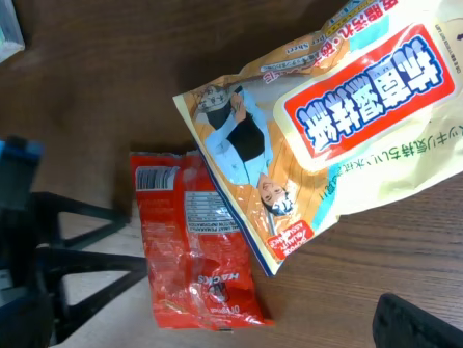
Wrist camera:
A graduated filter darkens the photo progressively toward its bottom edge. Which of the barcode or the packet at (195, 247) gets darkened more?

the packet

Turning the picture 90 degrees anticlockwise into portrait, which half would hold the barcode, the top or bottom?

bottom

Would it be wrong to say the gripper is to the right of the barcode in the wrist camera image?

no

